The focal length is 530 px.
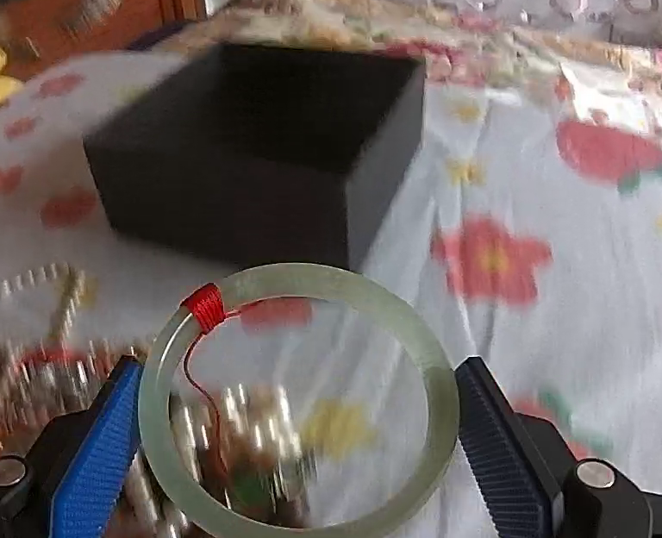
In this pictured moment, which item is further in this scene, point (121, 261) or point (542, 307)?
point (121, 261)

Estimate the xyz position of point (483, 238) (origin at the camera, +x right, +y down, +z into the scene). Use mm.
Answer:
(71, -14, 241)

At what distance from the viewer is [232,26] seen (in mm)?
1134

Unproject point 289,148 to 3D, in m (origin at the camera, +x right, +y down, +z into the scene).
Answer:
(-0.024, -0.068, 0.297)

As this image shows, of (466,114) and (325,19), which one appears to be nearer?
(466,114)

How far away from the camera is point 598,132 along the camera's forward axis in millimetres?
307

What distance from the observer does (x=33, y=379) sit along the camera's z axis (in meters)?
0.169

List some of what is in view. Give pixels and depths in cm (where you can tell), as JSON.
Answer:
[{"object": "tangled pearls", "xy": [18, 305], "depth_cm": 21.8}, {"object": "jade bangle", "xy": [294, 410]}]

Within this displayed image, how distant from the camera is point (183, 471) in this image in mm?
98

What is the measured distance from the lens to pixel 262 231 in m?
0.206

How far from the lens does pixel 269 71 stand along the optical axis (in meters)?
0.289

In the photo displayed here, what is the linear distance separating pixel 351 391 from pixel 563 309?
96 millimetres

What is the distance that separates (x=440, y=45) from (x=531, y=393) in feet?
3.579

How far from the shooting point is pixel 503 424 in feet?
0.300

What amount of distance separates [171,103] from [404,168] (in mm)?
130

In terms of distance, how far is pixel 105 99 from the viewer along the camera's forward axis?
37.1 cm

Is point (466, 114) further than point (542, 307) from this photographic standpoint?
Yes

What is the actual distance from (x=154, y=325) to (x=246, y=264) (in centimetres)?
4.7
